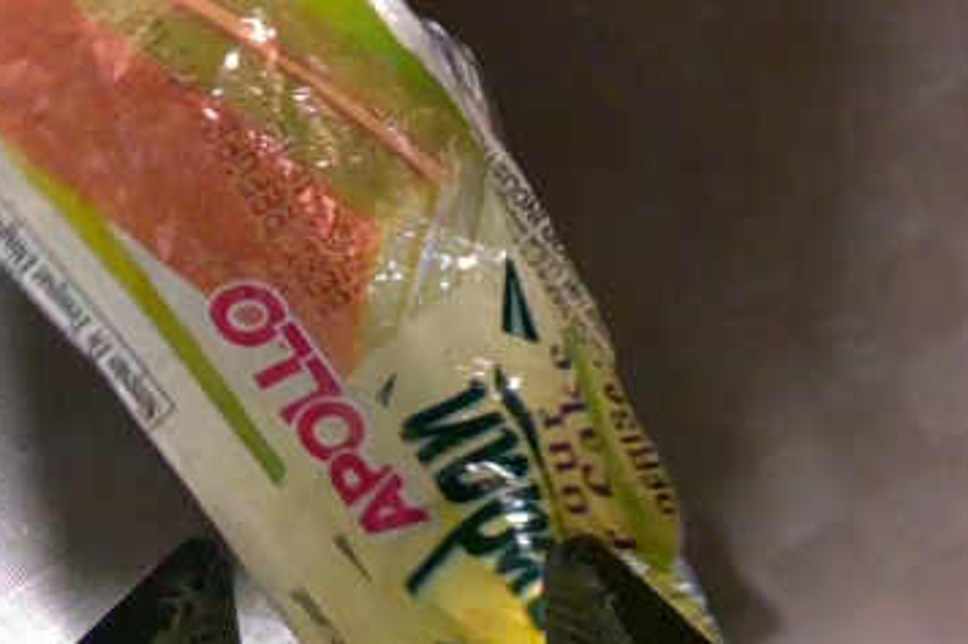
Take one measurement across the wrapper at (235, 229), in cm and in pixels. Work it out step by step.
True span ≈ 4.4 cm
Endpoints: (90, 355), (446, 47)
Apparent span = √((446 - 90)² + (355 - 47)²) = 471 px
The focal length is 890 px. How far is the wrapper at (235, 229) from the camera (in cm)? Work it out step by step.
Depth = focal length × true span / apparent span = 890 × 4.4 / 471 = 8.3 cm
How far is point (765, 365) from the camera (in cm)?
10.2
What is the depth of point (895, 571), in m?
0.109
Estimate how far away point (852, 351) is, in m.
0.103
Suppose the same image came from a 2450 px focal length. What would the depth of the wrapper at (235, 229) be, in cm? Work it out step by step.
Depth = focal length × true span / apparent span = 2450 × 4.4 / 471 = 22.9 cm
